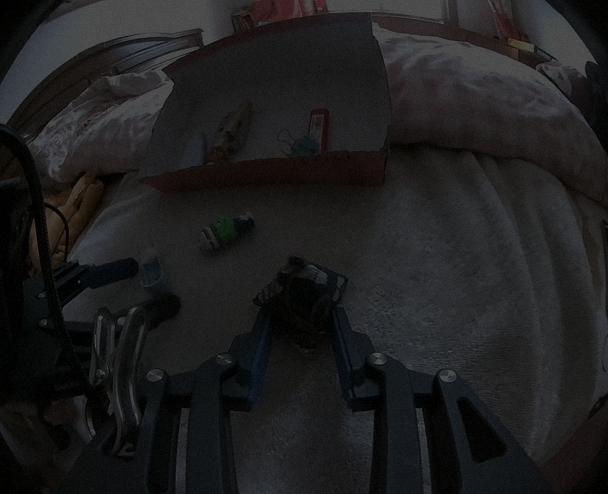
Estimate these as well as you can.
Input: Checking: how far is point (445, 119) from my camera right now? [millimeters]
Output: 176
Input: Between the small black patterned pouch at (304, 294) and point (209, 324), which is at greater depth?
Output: point (209, 324)
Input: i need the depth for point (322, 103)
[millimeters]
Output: 220
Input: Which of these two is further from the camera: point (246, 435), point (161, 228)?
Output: point (161, 228)
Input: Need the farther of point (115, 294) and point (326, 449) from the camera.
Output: point (115, 294)
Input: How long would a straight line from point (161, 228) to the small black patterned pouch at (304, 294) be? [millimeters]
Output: 194
